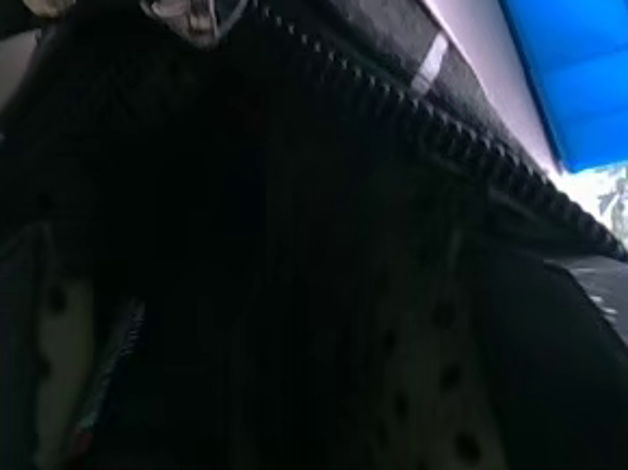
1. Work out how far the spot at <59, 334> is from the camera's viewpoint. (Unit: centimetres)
9.6 centimetres.
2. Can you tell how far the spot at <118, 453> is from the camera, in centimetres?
9.2 centimetres.
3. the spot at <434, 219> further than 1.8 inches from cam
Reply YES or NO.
YES.
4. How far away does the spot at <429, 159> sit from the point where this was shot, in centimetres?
8.8 centimetres.
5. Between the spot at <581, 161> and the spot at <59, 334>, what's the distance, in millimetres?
502 millimetres.
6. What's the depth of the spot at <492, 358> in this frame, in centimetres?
9.1 centimetres.
